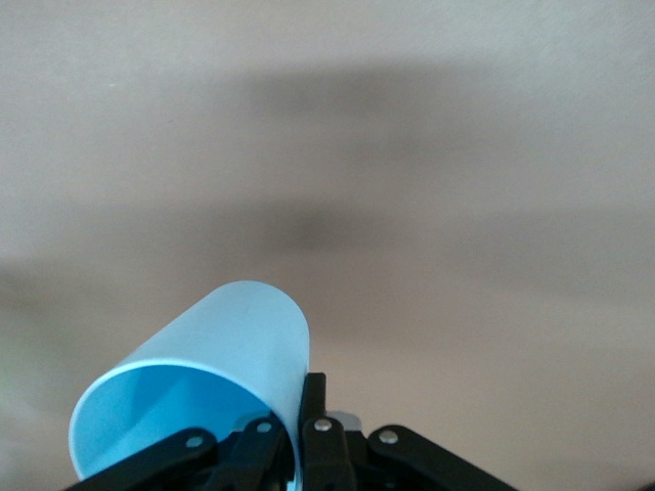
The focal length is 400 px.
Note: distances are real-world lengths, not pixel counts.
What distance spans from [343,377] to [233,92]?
29.0cm

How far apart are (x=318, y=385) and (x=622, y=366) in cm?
30.8

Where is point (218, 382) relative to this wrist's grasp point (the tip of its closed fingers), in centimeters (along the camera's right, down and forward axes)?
(-4.6, 0.9, 3.9)

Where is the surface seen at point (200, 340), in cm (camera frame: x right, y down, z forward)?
(-4.5, 3.2, 13.6)

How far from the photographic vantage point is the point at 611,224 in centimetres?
28.2

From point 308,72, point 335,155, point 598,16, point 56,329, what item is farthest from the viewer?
point 56,329

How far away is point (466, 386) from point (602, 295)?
0.470ft

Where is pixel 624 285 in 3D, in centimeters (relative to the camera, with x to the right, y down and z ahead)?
(22.4, 2.9, 29.8)

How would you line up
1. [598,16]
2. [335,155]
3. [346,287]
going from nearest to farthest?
[598,16] → [335,155] → [346,287]

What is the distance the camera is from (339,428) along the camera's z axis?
11.6cm

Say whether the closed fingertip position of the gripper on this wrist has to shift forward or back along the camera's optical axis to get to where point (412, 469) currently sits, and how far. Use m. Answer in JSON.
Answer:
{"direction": "back", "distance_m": 0.068}

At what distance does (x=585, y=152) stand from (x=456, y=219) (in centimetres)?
9.6

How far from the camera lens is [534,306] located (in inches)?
12.73

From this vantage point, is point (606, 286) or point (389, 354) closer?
point (606, 286)

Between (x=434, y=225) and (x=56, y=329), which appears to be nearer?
(x=434, y=225)

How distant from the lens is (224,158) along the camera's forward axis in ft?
1.111

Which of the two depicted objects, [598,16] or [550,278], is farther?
[550,278]

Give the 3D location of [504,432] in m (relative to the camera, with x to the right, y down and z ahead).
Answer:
(0.171, 0.182, 0.386)

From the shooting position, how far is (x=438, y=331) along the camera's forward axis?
0.357 m

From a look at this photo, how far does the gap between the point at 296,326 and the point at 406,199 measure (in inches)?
6.81

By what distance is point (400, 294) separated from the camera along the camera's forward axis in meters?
0.350

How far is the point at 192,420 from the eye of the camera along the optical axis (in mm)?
182

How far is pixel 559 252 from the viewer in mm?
300

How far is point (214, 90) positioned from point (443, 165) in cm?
19.0

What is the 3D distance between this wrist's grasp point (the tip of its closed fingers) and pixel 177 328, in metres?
0.057

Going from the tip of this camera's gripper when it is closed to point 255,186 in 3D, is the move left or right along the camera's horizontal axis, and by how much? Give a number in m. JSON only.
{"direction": "left", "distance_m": 0.054}

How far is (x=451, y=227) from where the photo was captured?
12.33 inches
